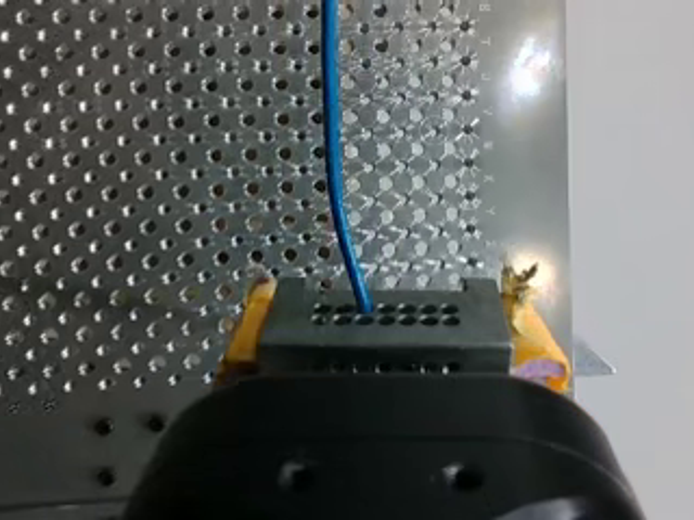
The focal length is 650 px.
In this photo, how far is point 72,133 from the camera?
388 mm

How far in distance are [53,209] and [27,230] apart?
0.02m

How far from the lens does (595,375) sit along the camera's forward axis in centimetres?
40.9

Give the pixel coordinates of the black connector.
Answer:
(382,345)

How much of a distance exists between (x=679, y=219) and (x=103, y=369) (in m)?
0.37

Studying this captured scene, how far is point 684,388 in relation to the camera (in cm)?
40.7

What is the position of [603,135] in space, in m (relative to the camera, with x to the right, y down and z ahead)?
(0.162, -0.078, 0.402)

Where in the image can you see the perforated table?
[90,163]

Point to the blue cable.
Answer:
(332, 163)

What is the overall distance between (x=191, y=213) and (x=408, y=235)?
13.0 centimetres

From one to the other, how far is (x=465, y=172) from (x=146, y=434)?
0.818 ft

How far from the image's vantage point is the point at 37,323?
0.39 meters

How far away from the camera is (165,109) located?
38.9 centimetres

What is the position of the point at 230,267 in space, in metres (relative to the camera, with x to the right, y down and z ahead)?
(-0.069, 0.005, 0.394)

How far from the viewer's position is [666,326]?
405mm

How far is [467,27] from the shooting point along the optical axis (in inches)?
15.34

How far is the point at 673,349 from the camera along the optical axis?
0.41 metres
